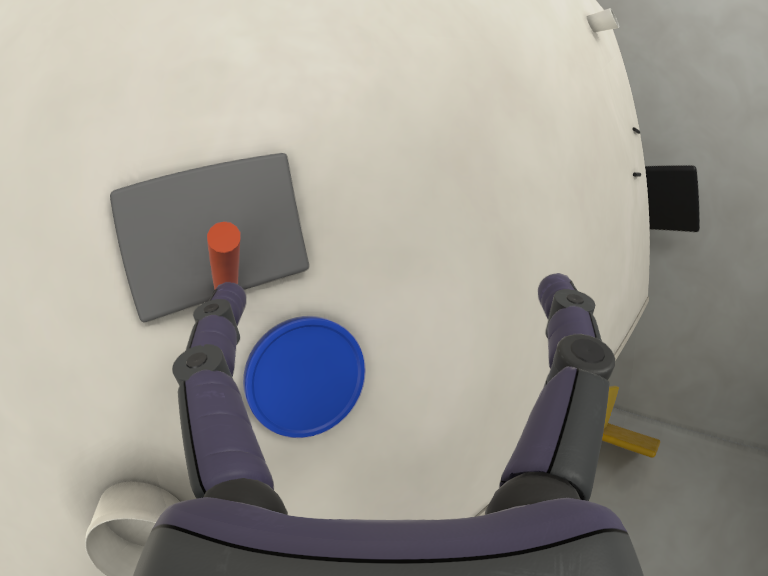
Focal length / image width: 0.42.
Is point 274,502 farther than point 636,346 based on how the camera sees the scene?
No

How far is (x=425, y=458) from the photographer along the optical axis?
1.141 ft

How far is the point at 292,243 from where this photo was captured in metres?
0.223

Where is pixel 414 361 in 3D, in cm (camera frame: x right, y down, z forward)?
(3.1, 7.4, 31.6)

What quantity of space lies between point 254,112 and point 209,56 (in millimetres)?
62

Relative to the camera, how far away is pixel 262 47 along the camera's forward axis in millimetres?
192

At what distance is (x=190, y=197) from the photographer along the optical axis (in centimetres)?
17.8

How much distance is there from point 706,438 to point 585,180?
2.874 meters

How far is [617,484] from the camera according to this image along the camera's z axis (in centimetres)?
158.1

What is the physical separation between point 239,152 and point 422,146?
0.564 feet

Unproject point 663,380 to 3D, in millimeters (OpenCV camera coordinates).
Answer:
(2314, 766, 1883)

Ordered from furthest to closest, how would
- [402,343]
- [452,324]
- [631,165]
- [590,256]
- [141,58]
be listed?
[631,165], [590,256], [452,324], [402,343], [141,58]

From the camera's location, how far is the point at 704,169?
4.202 ft

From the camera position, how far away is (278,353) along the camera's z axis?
0.228m

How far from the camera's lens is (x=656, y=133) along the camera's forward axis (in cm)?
149.4

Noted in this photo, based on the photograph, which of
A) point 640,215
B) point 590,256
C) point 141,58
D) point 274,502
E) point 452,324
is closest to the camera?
point 274,502

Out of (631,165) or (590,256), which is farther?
(631,165)

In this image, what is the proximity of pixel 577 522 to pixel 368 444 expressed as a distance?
294 millimetres

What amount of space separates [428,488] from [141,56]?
1.750 feet

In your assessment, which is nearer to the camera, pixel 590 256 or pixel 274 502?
pixel 274 502

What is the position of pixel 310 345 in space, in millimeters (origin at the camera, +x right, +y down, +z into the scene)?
(-57, 45, 243)

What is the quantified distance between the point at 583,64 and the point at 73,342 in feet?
3.230

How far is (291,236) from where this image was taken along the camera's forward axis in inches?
8.73
